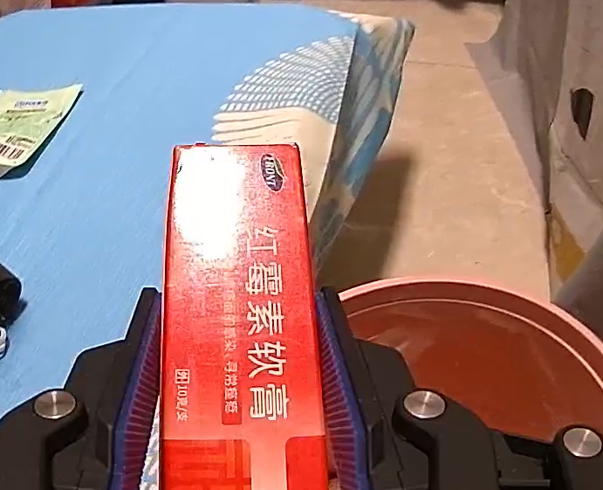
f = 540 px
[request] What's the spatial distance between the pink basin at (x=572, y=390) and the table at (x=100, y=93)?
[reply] around 43.0 cm
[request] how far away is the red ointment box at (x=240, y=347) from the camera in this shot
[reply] around 11.0 cm
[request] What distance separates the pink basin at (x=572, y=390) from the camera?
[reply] around 30.3 cm
